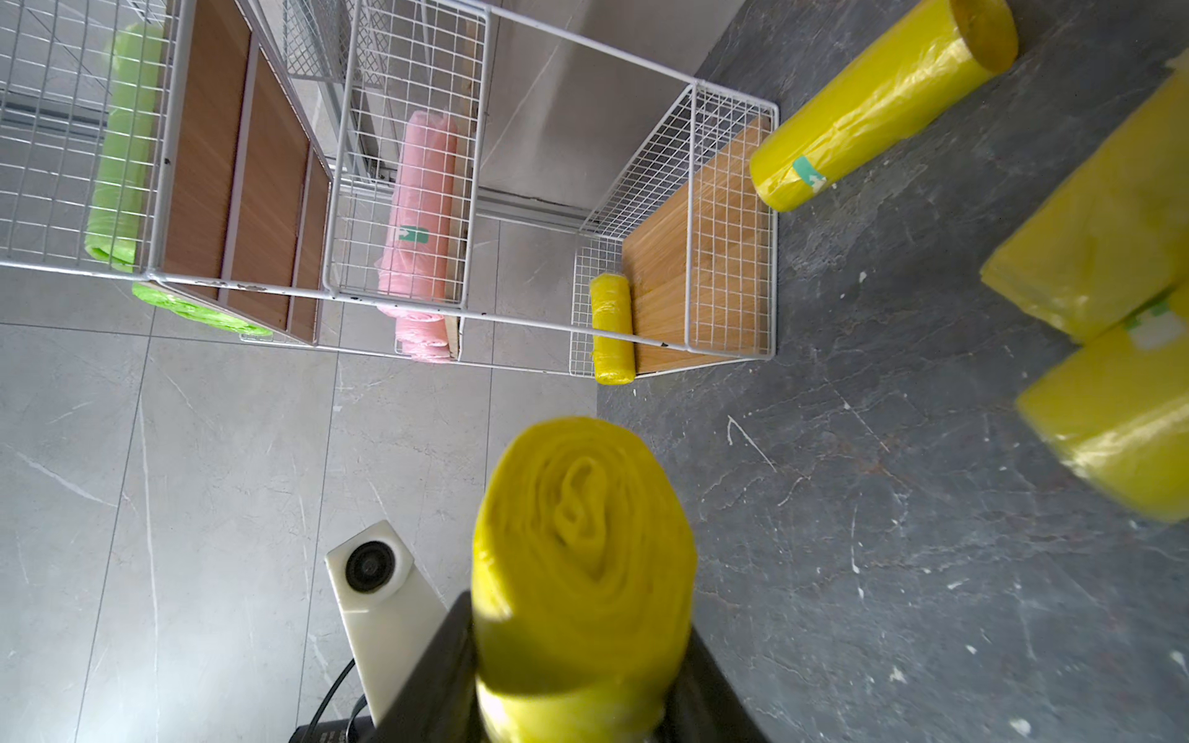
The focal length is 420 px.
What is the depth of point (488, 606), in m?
0.067
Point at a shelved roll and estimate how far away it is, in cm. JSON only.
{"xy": [613, 354], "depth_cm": 53.0}
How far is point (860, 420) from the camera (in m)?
0.261
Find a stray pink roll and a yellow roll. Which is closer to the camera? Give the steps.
Stray pink roll: pixel (423, 277), depth: about 25.7 cm
Yellow roll: pixel (584, 470), depth: about 7.7 cm
Comparison: 7.7 < 25.7
Closer: yellow roll
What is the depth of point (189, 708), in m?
0.565
